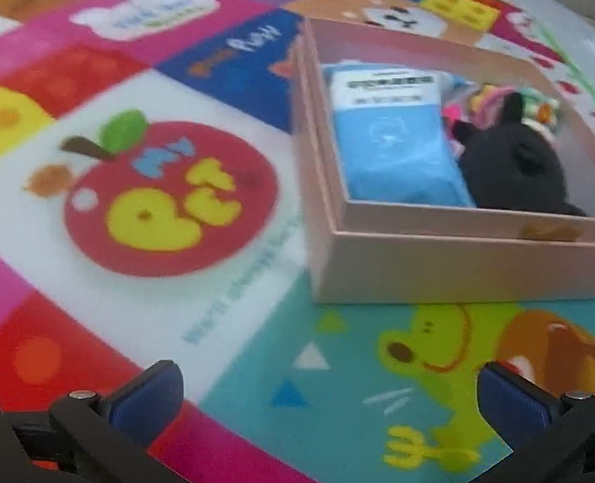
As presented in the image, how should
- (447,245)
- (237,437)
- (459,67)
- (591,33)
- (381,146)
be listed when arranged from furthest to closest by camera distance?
1. (591,33)
2. (459,67)
3. (381,146)
4. (447,245)
5. (237,437)

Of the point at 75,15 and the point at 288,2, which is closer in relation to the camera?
the point at 75,15

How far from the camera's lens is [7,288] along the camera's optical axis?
0.671 ft

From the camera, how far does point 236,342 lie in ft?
0.689

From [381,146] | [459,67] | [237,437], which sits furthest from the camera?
[459,67]

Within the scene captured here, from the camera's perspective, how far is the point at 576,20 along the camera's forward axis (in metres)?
0.772

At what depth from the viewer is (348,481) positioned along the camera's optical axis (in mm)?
173

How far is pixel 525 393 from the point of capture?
10.6 centimetres

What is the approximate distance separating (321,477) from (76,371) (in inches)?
4.39

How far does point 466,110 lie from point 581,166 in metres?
0.093

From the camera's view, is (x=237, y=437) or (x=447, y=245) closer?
(x=237, y=437)

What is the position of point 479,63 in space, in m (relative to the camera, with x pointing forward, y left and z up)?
(0.344, -0.143, 0.142)

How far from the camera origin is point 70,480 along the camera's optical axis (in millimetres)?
62

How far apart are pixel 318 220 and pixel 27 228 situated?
15.6cm

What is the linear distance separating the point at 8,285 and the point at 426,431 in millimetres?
208

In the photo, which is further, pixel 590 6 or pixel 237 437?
pixel 590 6

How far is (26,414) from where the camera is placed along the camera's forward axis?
8.7 centimetres

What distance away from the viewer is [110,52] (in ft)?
1.194

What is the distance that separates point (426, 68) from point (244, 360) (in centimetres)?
25.6

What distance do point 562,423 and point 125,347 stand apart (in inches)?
6.90

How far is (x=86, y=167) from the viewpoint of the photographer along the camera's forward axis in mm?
270

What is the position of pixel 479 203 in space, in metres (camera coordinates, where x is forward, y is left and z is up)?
(0.236, -0.094, 0.020)

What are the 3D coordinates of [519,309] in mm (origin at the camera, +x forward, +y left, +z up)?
(245, -123, -38)
